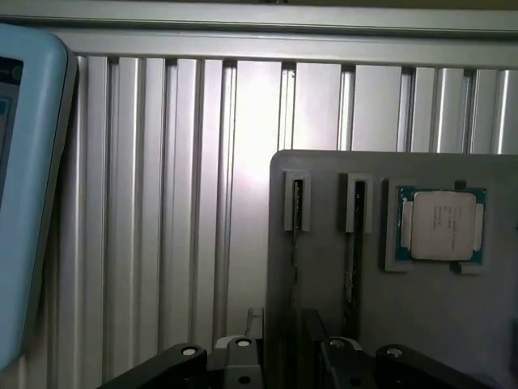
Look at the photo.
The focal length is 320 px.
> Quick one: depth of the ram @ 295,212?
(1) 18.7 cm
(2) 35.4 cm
(1) 18.7 cm
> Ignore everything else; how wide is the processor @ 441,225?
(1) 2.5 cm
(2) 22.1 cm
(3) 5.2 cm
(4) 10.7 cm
(3) 5.2 cm
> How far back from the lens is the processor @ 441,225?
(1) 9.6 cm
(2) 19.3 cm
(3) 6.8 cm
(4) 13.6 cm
(2) 19.3 cm
